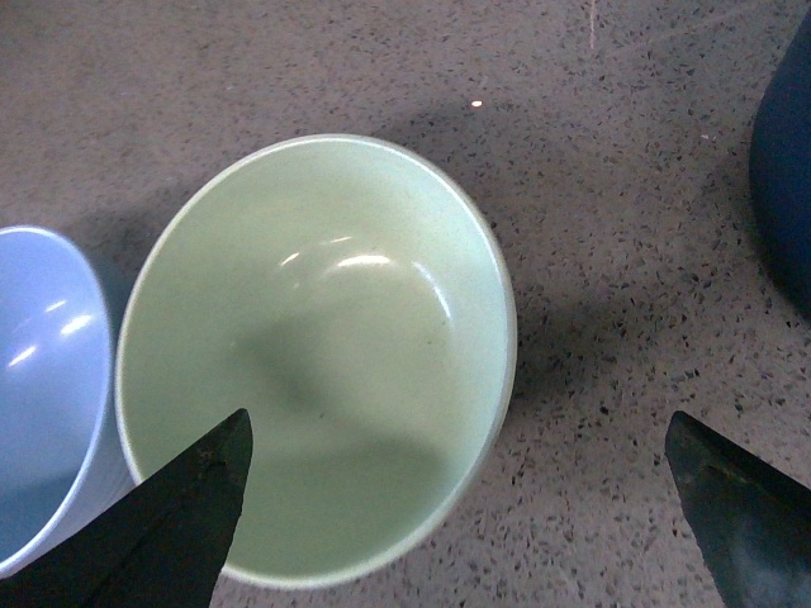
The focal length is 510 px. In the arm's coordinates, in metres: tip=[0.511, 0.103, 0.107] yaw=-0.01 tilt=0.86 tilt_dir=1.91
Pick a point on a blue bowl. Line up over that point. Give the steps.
Blue bowl: pixel (44, 381)
Going straight down, the gripper lands at: (507, 434)
Gap right in the picture ≈ -0.210 m
Gap up in the picture ≈ 0.021 m
Picture right, in the arm's axes = (cos(yaw), sin(yaw)) = (cos(-0.01), sin(-0.01)) = (1.000, -0.010)
Picture up, in the arm's axes = (-sin(yaw), cos(yaw)) = (0.010, 1.000)
Move = gap right * picture right + gap up * picture up = -0.210 * (1.000, -0.010) + 0.021 * (0.010, 1.000) = (-0.210, 0.023) m
New position = tip + move = (0.511, 0.103) + (-0.210, 0.023) = (0.301, 0.126) m
Distance to move = sqrt((-0.210)^2 + 0.023^2) = 0.211 m
Lined up before moving (within 0.02 m)? 0.211 >= 0.02, so no
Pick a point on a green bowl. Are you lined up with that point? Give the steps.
Green bowl: pixel (317, 355)
Going straight down, the gripper lands at: (507, 434)
Gap right in the picture ≈ -0.070 m
Gap up in the picture ≈ 0.028 m
Picture right, in the arm's axes = (cos(yaw), sin(yaw)) = (cos(-0.01), sin(-0.01)) = (1.000, -0.010)
Picture up, in the arm's axes = (-sin(yaw), cos(yaw)) = (0.010, 1.000)
Move = gap right * picture right + gap up * picture up = -0.070 * (1.000, -0.010) + 0.028 * (0.010, 1.000) = (-0.070, 0.029) m
New position = tip + move = (0.511, 0.103) + (-0.070, 0.029) = (0.441, 0.132) m
Distance to move = sqrt((-0.070)^2 + 0.029^2) = 0.076 m
Lined up (within 0.02 m)? 0.076 >= 0.02, so no
